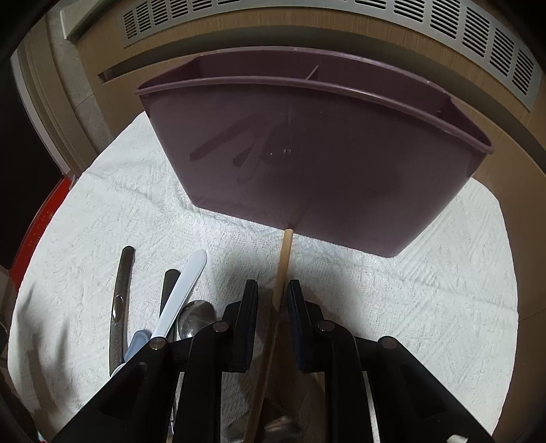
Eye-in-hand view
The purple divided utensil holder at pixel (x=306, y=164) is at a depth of 91 millimeters.
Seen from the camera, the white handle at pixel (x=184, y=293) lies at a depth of 126 millimeters.
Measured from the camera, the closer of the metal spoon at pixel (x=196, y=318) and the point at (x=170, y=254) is the metal spoon at pixel (x=196, y=318).
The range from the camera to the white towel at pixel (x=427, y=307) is 111 millimeters.
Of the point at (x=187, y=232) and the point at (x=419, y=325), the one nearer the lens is the point at (x=419, y=325).
